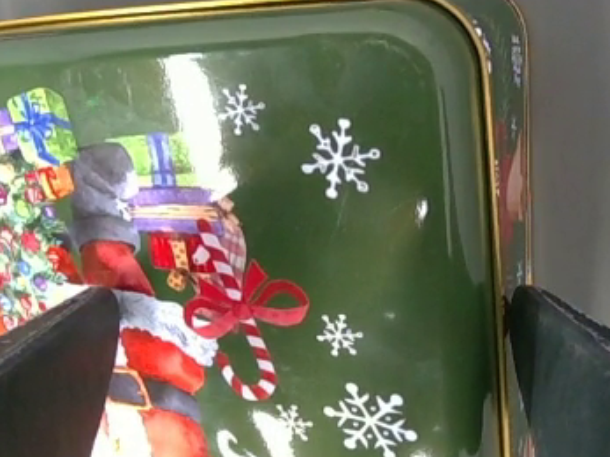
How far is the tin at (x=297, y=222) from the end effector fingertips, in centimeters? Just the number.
3
